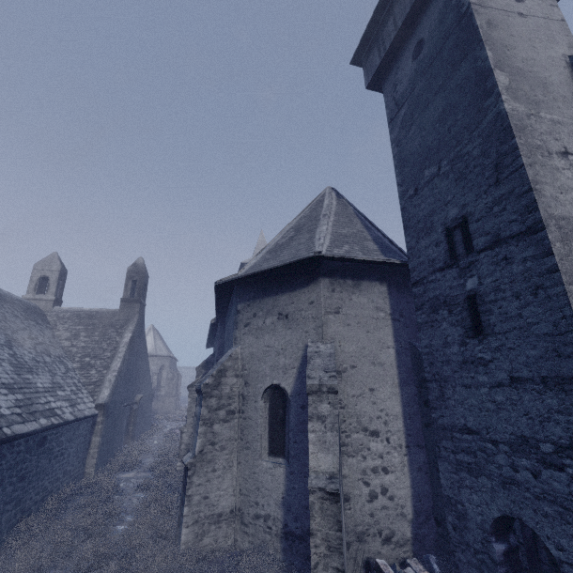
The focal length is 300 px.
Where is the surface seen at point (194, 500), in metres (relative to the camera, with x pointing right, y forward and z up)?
(-2.30, 7.56, -5.37)

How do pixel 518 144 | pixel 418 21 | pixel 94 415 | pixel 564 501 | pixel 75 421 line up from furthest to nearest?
pixel 94 415 > pixel 75 421 > pixel 418 21 > pixel 518 144 > pixel 564 501

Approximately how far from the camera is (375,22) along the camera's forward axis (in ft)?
32.0

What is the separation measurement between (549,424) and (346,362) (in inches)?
156

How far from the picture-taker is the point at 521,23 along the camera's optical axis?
6.88 m

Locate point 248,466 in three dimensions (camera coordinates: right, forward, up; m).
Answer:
(-1.03, 8.18, -4.90)

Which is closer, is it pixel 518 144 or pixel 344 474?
pixel 518 144

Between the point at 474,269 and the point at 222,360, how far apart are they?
704 centimetres

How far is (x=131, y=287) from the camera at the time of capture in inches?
848

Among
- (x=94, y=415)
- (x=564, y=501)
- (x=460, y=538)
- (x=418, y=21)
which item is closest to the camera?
(x=564, y=501)

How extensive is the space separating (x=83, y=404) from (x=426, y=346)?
14.1 meters

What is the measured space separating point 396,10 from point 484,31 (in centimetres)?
380

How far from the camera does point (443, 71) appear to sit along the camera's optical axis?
7.26 meters

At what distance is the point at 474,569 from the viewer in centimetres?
561

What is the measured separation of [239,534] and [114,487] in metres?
6.24

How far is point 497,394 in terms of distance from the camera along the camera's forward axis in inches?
213

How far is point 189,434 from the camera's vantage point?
1382 cm

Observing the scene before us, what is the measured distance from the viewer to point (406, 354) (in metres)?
8.15

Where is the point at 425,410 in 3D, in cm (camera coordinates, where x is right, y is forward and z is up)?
(353, 762, -315)

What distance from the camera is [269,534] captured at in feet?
24.1

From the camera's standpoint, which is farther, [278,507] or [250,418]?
[250,418]

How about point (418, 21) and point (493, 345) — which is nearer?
point (493, 345)

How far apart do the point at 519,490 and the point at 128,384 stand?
19676 millimetres
